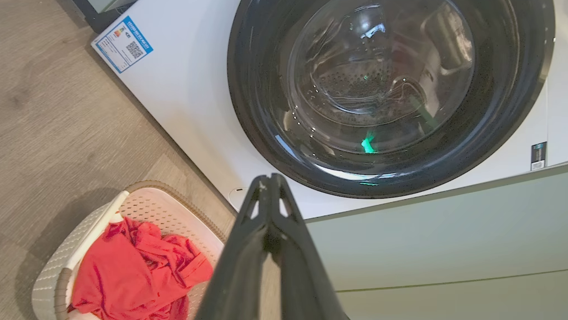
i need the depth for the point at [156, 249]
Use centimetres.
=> 46.7 centimetres
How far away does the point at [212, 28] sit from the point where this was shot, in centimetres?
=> 43.3 centimetres
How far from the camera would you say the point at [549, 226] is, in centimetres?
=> 61.3 centimetres
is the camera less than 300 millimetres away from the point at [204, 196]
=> no
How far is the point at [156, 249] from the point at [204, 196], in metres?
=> 0.249 metres
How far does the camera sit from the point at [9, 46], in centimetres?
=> 40.4 centimetres
